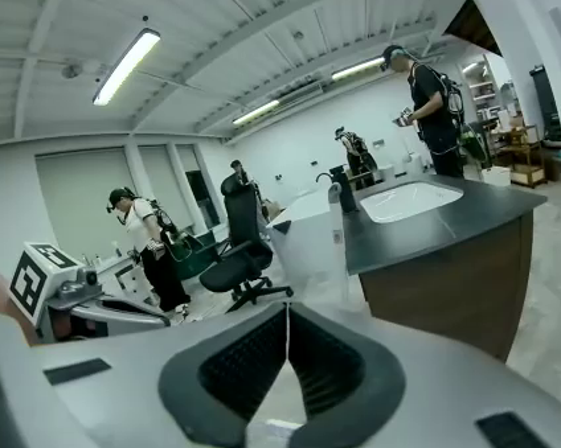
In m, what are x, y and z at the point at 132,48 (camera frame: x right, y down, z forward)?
(-1.322, -1.484, 1.135)

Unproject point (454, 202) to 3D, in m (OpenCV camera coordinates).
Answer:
(0.461, -0.047, 0.423)

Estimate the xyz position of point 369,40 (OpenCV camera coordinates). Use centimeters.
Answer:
(155.9, -322.5, 248.3)

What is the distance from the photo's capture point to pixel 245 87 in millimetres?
3300

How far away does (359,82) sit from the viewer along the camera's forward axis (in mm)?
3707

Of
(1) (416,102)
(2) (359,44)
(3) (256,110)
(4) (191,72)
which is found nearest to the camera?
(1) (416,102)

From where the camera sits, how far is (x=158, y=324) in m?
0.19

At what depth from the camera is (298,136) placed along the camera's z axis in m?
4.66

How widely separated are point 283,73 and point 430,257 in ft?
13.37

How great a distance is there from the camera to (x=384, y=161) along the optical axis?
4.26 metres

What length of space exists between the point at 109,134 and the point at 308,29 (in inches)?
140.42

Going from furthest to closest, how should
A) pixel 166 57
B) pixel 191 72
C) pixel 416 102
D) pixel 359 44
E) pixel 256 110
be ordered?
pixel 256 110, pixel 359 44, pixel 191 72, pixel 166 57, pixel 416 102

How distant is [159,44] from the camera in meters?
1.53

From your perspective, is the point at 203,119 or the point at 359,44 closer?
the point at 359,44

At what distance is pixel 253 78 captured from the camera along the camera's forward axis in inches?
120.39

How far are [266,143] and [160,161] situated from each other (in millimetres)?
2618

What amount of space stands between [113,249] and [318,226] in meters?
2.99

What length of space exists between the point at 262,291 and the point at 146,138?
11.838 feet

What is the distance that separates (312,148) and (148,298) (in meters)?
4.46

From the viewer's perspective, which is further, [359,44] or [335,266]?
[359,44]

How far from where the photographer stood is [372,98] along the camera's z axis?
387.2 centimetres

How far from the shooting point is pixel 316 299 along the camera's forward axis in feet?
4.95

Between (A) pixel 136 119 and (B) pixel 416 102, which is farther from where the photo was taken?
(A) pixel 136 119
